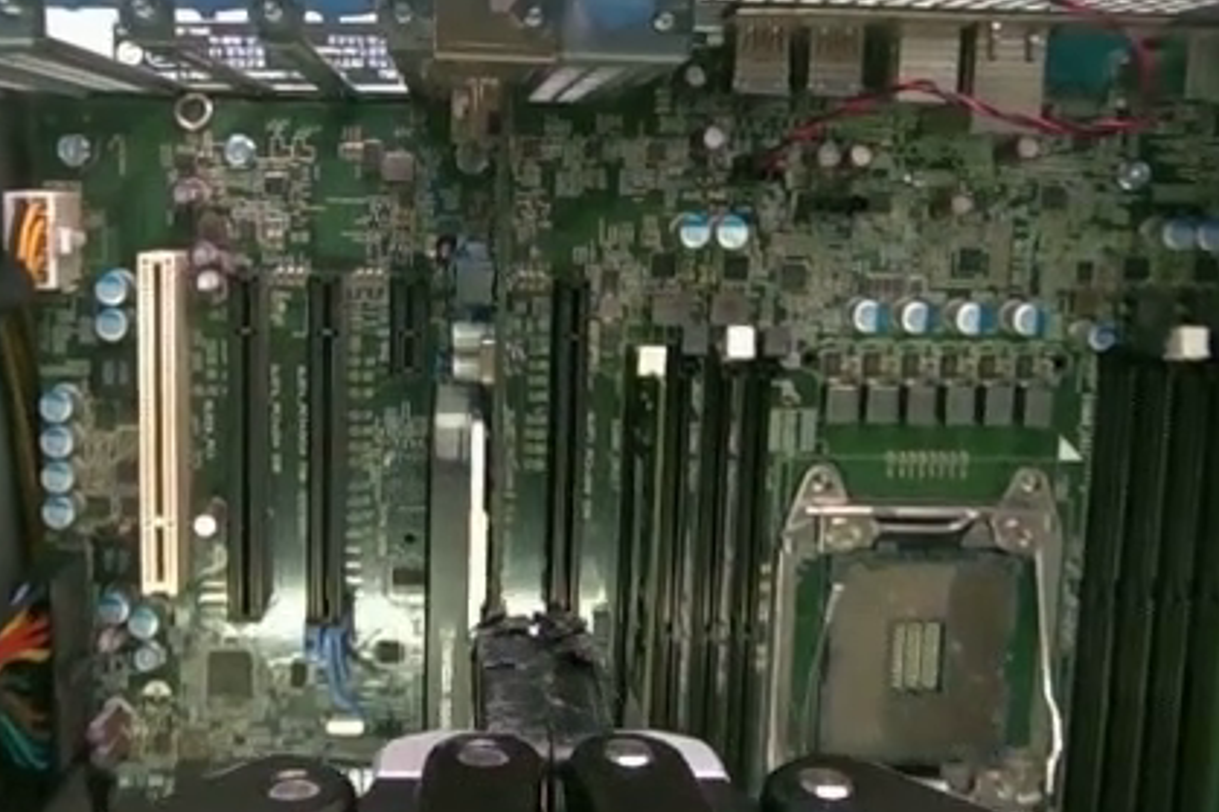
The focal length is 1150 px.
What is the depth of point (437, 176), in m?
0.289
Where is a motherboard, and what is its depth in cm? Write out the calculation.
Pixel: (702, 368)
Edges: (46, 395), (1131, 420)
Apparent size = √((1131 − 46)² + (420 − 395)²) = 1085 px
Real size ≈ 27.9 cm
Distance from the camera = focal length × real size / apparent size = 1150 × 27.9 / 1085 = 29.6 cm
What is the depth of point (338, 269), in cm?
29.1
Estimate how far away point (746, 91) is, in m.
0.275
